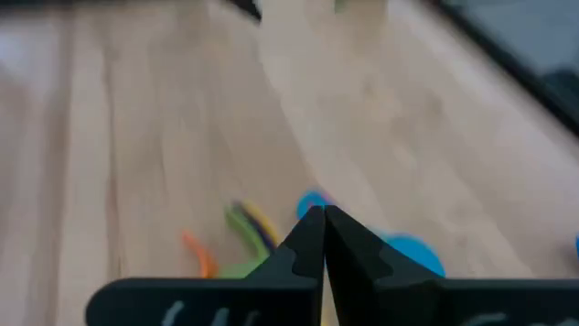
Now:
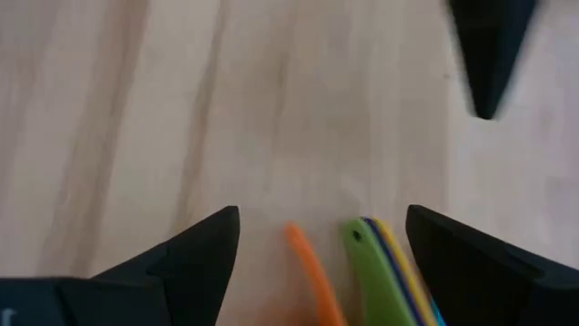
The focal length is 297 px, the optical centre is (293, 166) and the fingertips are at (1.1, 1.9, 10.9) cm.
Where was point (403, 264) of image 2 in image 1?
[264, 222]
